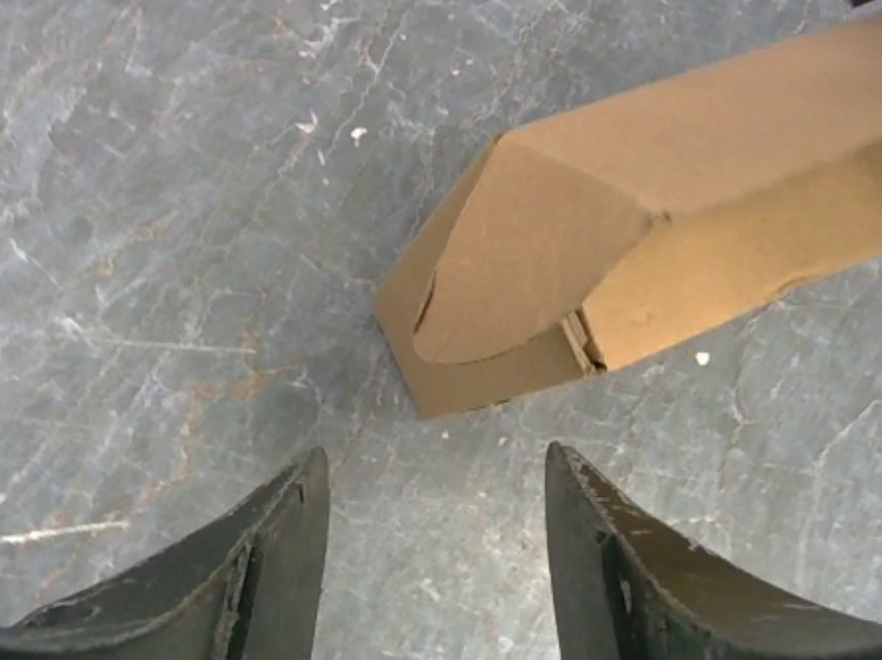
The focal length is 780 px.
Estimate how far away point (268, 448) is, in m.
0.335
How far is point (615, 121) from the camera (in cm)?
17.9
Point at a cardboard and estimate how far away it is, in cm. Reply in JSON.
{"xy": [625, 222], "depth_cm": 14.9}
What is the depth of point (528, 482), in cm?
35.1
